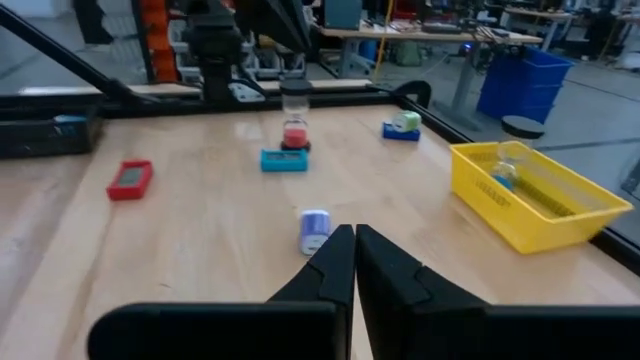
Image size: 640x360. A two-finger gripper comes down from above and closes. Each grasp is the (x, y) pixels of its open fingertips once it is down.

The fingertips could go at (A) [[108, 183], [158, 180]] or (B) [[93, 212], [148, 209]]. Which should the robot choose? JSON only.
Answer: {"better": "A", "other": "misses"}

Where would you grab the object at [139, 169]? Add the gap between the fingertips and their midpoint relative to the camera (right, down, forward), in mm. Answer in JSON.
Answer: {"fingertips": [[103, 174], [163, 190]], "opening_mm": 88, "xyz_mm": [-227, 2, 387]}

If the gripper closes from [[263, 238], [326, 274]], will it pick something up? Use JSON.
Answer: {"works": false, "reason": "misses"}

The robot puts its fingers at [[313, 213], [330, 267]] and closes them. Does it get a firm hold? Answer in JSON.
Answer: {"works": true}

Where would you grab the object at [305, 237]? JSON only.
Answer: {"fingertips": [[289, 237], [338, 240]]}

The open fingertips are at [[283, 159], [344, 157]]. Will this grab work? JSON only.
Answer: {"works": false, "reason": "finger_hits_object"}

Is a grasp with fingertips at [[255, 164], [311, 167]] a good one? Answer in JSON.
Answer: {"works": true}

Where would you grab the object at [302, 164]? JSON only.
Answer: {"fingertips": [[255, 156], [314, 168]]}

